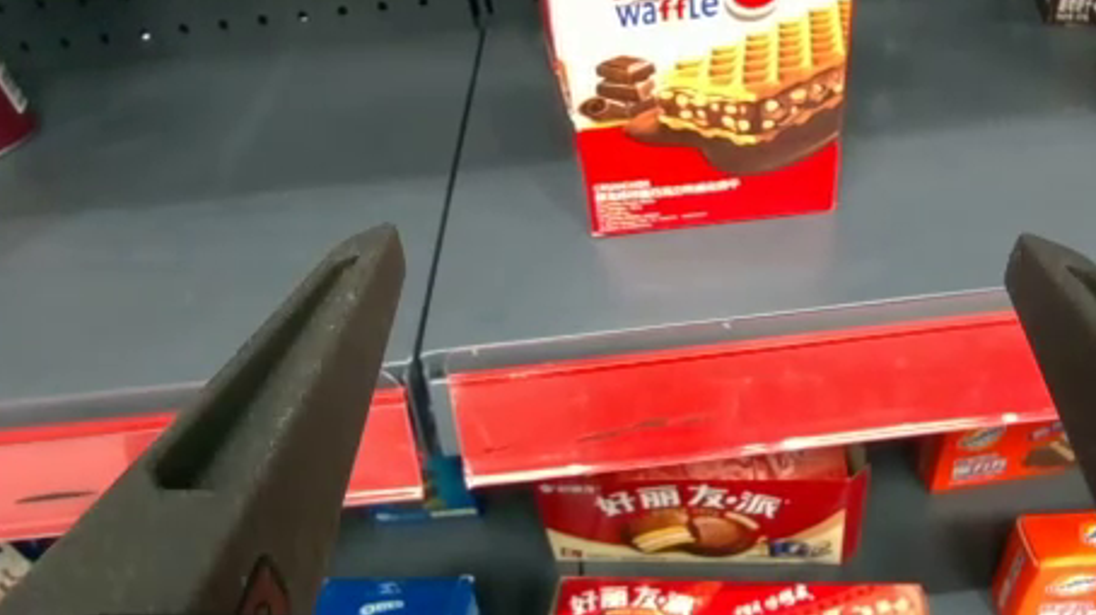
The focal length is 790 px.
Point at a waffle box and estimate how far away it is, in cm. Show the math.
Pixel: (696, 25)
Edge pixels: (549, 39), (848, 39)
Size in pixels = 848 - 549 = 299 px
Actual size ~ 10.6 cm
Depth = focal length * actual size / size in pixels = 790 * 10.6 / 299 = 28.0 cm
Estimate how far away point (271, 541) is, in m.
0.08
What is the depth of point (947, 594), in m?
0.60
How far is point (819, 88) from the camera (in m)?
0.29
